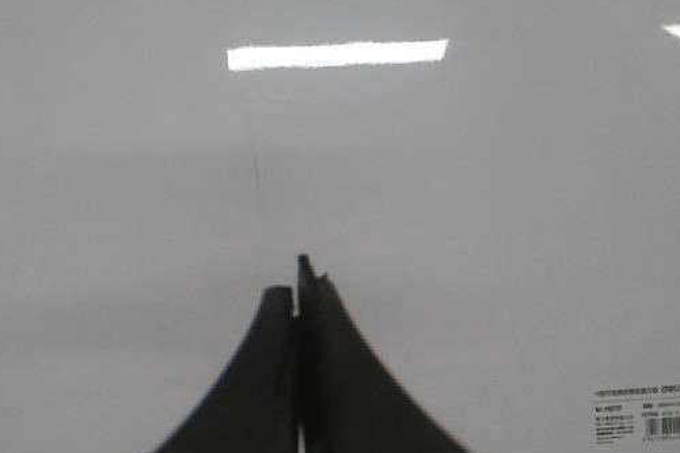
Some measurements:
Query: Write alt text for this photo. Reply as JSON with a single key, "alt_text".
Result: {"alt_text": "Dark gripper fingers in front of a glossy pale surface with light reflections and a printed label in the lower right corner"}
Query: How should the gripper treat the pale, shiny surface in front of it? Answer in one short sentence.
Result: Touch it gently and avoid dragging the fingertips, so the glossy finish isn't scratched.
Query: Which way, and how far, should the hand shift sideways to be centered on the printed label at x=658, y=414 in cm?
Result: 17.1 centimetres to the right
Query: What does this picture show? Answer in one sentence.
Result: A dark gripper points toward a plain, shiny whitish surface that reflects bright lights and has a small printed label with a barcode near its bottom right corner.
Query: Is the printed label at x=658, y=414 beyond where the jaws end up after a 7.6 centimetres advance along their pointing direction?
Result: yes
